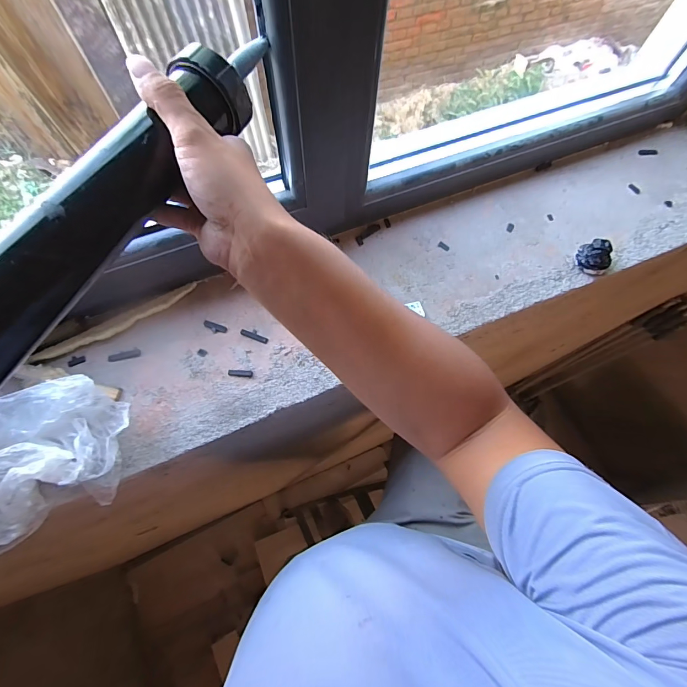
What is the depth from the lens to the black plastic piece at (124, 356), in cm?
51.8
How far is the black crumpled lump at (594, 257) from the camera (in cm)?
57.6
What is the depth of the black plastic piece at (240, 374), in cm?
50.6
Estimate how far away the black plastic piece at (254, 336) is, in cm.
53.2
